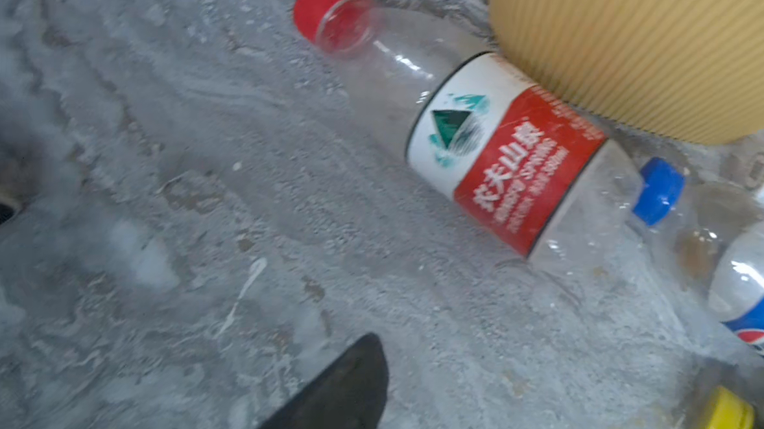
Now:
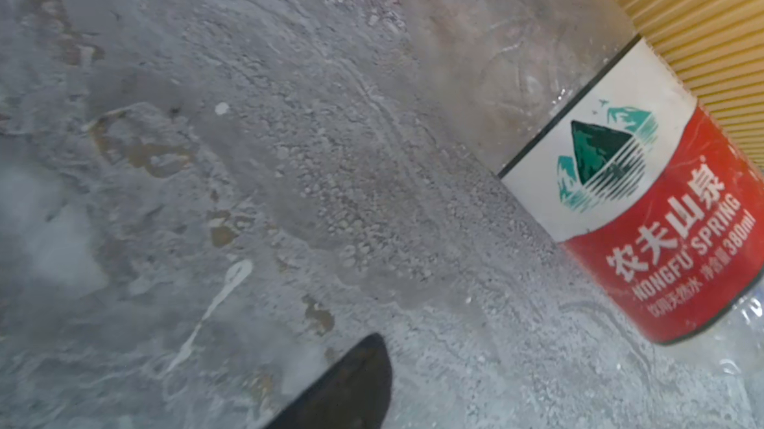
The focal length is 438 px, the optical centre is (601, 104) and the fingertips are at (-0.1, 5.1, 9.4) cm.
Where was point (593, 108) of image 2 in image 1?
[444, 99]
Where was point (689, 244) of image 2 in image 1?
[519, 174]
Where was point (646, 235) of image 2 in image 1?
[490, 174]
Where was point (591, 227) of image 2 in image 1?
[459, 178]
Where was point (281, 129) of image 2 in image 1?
[276, 172]
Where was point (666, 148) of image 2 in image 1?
[497, 115]
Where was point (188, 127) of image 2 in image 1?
[218, 181]
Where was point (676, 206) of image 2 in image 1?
[506, 151]
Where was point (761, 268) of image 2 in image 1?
[572, 181]
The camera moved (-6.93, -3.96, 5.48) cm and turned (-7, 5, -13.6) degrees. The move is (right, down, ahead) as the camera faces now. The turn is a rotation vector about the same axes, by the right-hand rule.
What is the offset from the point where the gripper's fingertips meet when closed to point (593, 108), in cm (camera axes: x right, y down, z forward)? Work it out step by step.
Match in image 1: (444, 99)
Lens distortion: small
With the camera's turn undone = (444, 99) rotated by (7, -5, 13.6) degrees = (409, 1)
Disparity in x = 409 - 593 = -184 px
Pixels from centre = 409 - 601 = -192 px
Depth = (focal length * move right - pixels from centre * move ahead) / disparity = (438 * (-6.93) - (-192) * 5.48) / (-184) = (-3035.34 - (-1052.16)) / (-184) = -1983.18 / (-184) = 10.8 cm
Right of the camera = (x - centre x) * depth / focal length = (593 - 601) * 10.8 / 438 = -0.2 cm
Down from the camera = (y - centre y) * depth / focal length = (108 - 104) * 10.8 / 438 = 0.1 cm
Offset = (right, down, depth) - fingertips = (-0.2, 0.1, 10.8) - (-0.1, 5.1, 9.4) = (-0.1, -5.0, 1.4) cm
Between the fingers? no
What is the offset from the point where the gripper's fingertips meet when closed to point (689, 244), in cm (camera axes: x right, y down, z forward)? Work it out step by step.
Match in image 1: (519, 174)
Lens distortion: small
With the camera's turn undone = (519, 174) rotated by (7, -5, 13.6) degrees = (472, 95)
Disparity in x = 472 - 689 = -217 px
Pixels from centre = 472 - 601 = -129 px
Depth = (focal length * move right - pixels from centre * move ahead) / disparity = (438 * (-6.93) - (-129) * 5.48) / (-217) = (-3035.34 - (-706.92)) / (-217) = -2328.42 / (-217) = 10.7 cm
Right of the camera ≈ 2.2 cm
Down from the camera ≈ 3.2 cm
Offset = (right, down, depth) - fingertips = (2.2, 3.2, 10.7) - (-0.1, 5.1, 9.4) = (2.3, -1.9, 1.3) cm
Between the fingers? no
